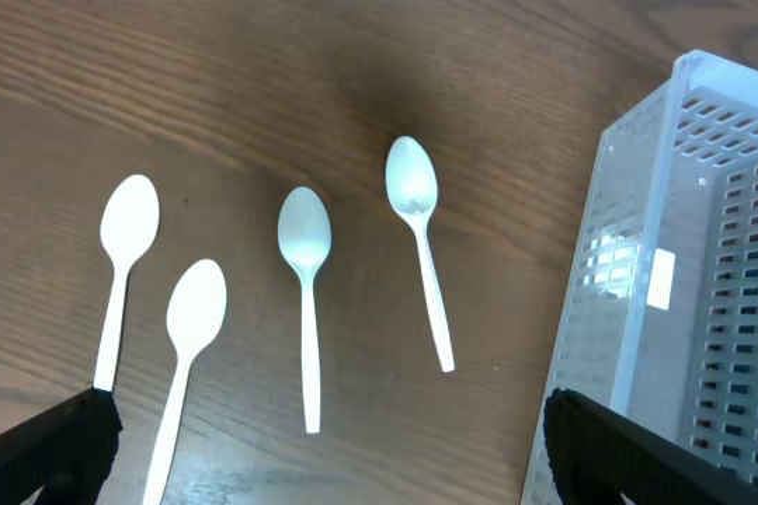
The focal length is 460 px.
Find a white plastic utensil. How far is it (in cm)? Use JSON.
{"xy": [411, 184], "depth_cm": 32.9}
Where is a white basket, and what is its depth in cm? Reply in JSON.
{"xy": [664, 344], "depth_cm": 33.5}
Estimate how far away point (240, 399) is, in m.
0.30
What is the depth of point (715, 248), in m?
0.34
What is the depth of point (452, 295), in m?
0.33
